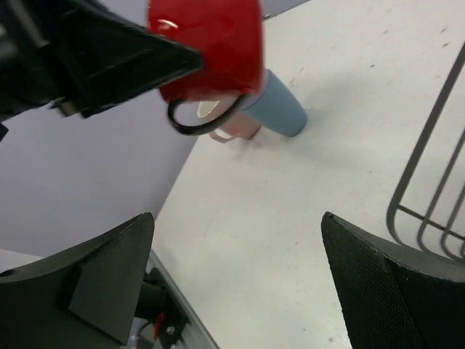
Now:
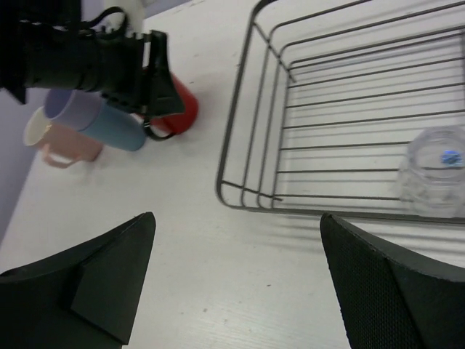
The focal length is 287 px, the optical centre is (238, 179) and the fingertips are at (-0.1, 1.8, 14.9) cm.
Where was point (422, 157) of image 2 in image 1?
out of view
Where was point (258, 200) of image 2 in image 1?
[443, 240]
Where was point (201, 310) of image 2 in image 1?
[326, 338]
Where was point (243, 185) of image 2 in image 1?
[427, 215]
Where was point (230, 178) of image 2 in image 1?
[410, 204]
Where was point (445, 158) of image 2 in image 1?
out of view
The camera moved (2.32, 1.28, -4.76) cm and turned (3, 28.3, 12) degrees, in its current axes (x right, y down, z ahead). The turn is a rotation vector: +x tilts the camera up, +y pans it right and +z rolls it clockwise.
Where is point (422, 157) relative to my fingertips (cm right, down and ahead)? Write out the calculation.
In image 1: out of view, so can't triangulate
Depth ≈ 21.5 cm
Right of the camera ≈ 14.0 cm
Down from the camera ≈ -1.6 cm
Offset = (right, down, depth) - fingertips = (14.0, -1.6, 21.5) - (-0.1, 1.8, 14.9) = (14.1, -3.4, 6.6) cm
If I closed now, would that point be between the fingertips? no
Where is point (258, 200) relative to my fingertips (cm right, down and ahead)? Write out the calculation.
In image 1: (443, 240)
Lens distortion: too large to triangulate
Depth ≈ 36.4 cm
Right of the camera = (x - centre x) × depth / focal length = (258 - 238) × 36.4 / 287 = 2.5 cm
Down from the camera = (y - centre y) × depth / focal length = (200 - 179) × 36.4 / 287 = 2.7 cm
Offset = (right, down, depth) - fingertips = (2.5, 2.7, 36.4) - (-0.1, 1.8, 14.9) = (2.6, 0.9, 21.5) cm
If I closed now, would that point be between the fingertips? no
